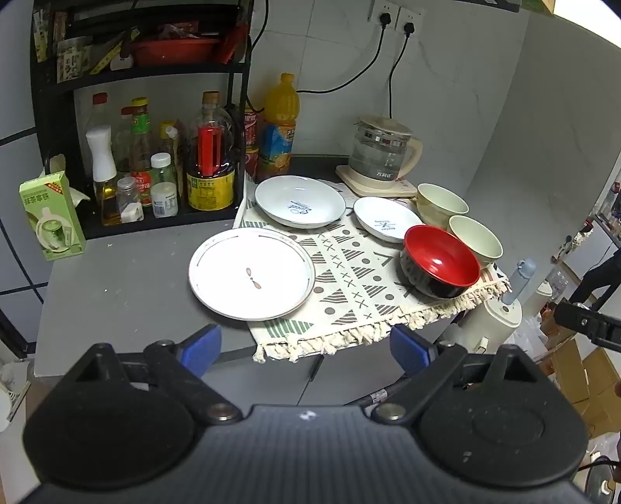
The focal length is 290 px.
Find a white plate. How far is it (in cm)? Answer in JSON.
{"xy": [247, 273], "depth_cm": 46.6}
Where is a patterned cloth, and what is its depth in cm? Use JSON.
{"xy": [361, 294], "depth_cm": 48.1}
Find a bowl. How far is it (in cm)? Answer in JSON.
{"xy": [436, 261], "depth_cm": 55.1}
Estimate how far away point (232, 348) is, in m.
0.365
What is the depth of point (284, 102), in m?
0.573
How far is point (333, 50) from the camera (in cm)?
58.9
